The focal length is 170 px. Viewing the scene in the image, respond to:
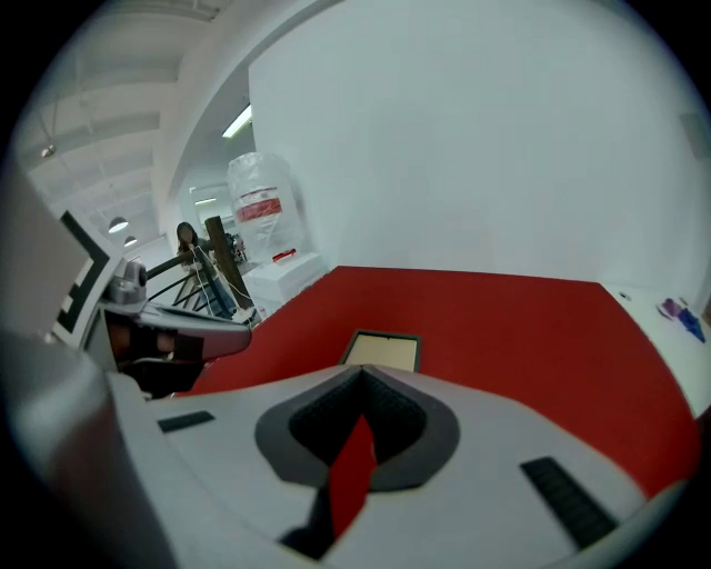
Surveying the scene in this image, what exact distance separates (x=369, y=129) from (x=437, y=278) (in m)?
0.60

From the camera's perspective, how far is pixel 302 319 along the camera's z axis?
1.574 feet

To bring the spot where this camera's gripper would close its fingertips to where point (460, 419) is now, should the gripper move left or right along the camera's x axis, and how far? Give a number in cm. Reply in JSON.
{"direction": "right", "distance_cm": 4.3}

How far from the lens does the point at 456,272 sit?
571 millimetres

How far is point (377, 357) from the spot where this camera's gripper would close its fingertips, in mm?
233

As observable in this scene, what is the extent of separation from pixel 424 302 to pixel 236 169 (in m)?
0.82

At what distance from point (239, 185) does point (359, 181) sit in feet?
1.53

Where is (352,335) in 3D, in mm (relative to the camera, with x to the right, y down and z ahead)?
(-13, 125, 393)

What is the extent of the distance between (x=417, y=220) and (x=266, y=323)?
24.63 inches

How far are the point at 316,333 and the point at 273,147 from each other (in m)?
0.95

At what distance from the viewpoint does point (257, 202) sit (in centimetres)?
54.3

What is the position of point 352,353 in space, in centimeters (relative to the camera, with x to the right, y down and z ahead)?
(-1.1, 14.8, 33.4)

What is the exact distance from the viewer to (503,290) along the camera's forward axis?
420 millimetres

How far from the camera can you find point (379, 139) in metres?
0.49

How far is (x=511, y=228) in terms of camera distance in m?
0.43

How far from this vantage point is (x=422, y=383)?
74 millimetres

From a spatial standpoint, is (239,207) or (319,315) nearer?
(319,315)

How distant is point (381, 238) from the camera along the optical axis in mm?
667

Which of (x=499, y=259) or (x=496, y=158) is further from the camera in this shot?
(x=499, y=259)

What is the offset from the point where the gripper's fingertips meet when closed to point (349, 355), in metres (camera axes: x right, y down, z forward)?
(-0.011, 0.097, 0.226)

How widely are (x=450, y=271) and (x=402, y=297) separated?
0.809 feet

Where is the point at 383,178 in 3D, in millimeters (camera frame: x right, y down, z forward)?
(94, -384, 555)

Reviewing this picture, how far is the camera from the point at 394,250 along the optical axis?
2.181 ft

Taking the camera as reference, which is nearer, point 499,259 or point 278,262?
point 499,259

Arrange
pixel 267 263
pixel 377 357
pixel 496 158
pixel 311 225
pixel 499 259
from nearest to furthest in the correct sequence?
pixel 377 357 < pixel 496 158 < pixel 499 259 < pixel 267 263 < pixel 311 225

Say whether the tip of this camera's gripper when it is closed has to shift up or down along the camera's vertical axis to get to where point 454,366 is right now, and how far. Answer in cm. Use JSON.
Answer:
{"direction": "down", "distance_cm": 10.1}

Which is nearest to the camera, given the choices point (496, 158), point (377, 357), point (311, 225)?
point (377, 357)
